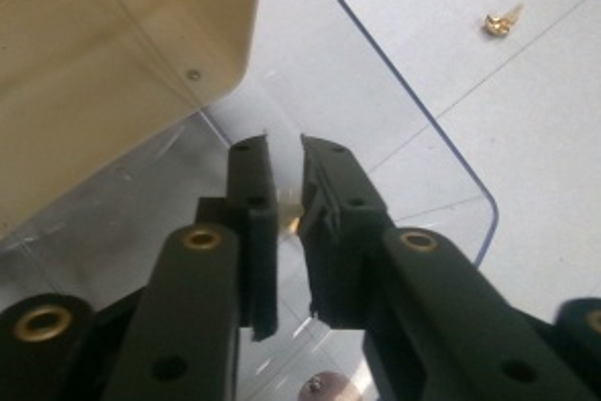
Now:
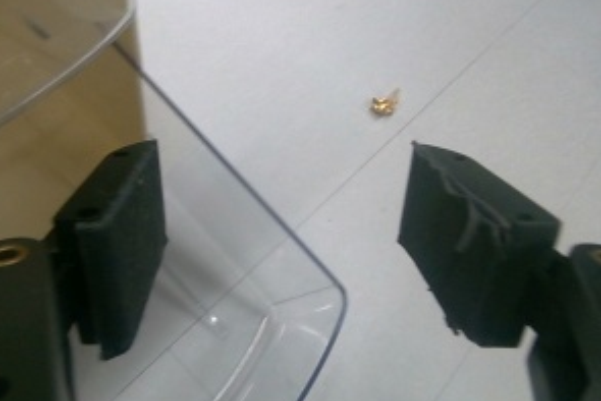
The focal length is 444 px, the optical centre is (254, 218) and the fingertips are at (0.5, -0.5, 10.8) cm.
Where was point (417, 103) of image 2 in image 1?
[537, 25]
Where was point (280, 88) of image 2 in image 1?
out of view
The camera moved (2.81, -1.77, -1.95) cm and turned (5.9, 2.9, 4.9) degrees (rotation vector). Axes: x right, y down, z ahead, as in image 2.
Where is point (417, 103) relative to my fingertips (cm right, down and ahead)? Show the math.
In image 1: (537, 25)
Lens distortion: small
With the camera's turn undone = (537, 25) rotated by (-5.9, -2.9, -4.9) degrees = (482, 61)
Parallax in x = 482 - 417 = 65 px
Pixels from centre = 482 - 254 = 228 px
Depth = (focal length * move right - pixels from centre * move ahead) / parallax = (444 * 2.81 - 228 * (-1.95)) / 65 = (1247.64 - (-444.6)) / 65 = 1692.24 / 65 = 26.0 cm
Right of the camera = (x - centre x) * depth / focal length = (417 - 254) * 26.0 / 444 = 9.5 cm
Down from the camera = (y - centre y) * depth / focal length = (103 - 218) * 26.0 / 444 = -6.7 cm
From the fingertips = (right, down, depth) - fingertips = (9.5, -6.7, 26.0) - (0.5, -0.5, 10.8) = (9.0, -6.2, 15.2) cm
Between the fingers? no
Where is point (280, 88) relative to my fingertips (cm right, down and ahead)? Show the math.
In image 1: out of view, so can't triangulate
Depth ~ 25.0 cm
Right of the camera = (x - centre x) * depth / focal length = (280 - 254) * 25.0 / 444 = 1.5 cm
Down from the camera = (y - centre y) * depth / focal length = (88 - 218) * 25.0 / 444 = -7.3 cm
From the fingertips = (right, down, depth) - fingertips = (1.5, -7.3, 25.0) - (0.5, -0.5, 10.8) = (1.0, -6.8, 14.2) cm
Between the fingers? no
